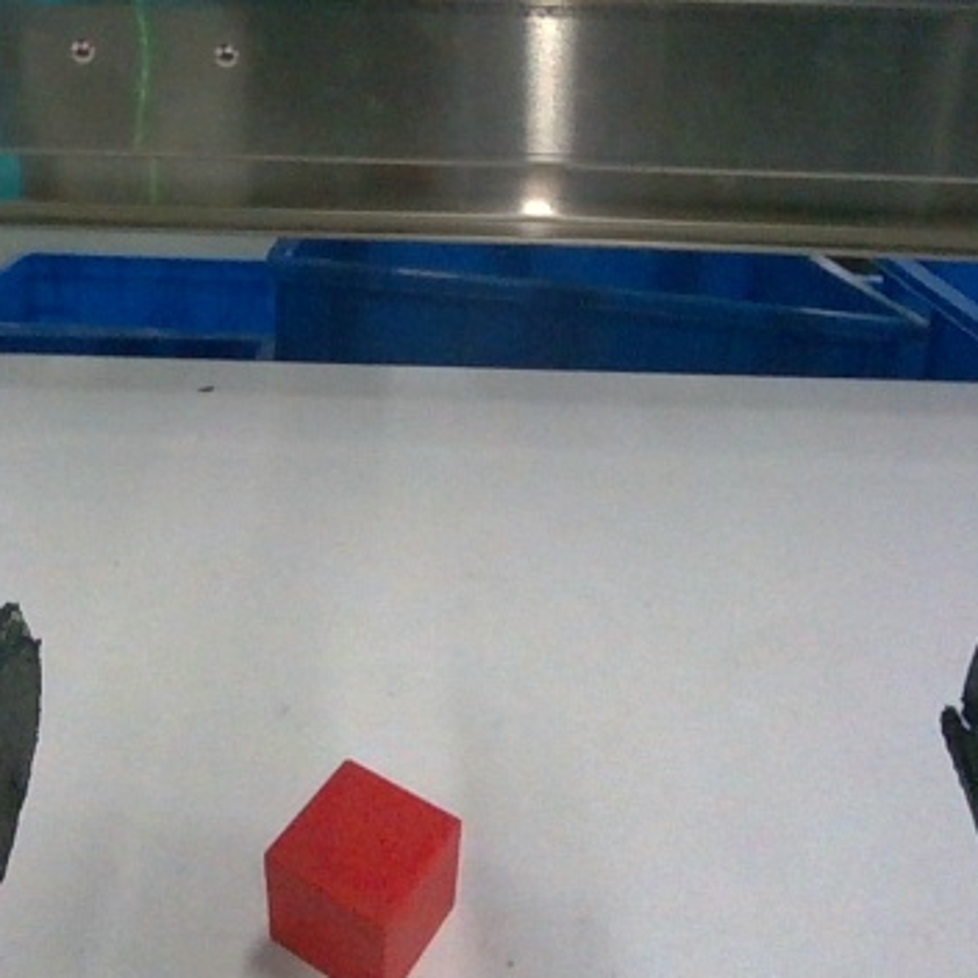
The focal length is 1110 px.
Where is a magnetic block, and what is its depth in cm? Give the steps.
Location: (362, 884)
Opposite edges: (306, 960), (416, 796)
Span in pixels = sqrt((416 - 306)^2 + (960 - 796)^2) = 197 px
Real span ≈ 4.7 cm
Distance = focal length * real span / span in pixels = 1110 * 4.7 / 197 = 26.5 cm
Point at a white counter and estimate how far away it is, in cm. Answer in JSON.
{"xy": [651, 545], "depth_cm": 42.0}
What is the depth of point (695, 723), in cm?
34.4
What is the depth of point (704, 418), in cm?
50.4
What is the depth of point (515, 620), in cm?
38.2
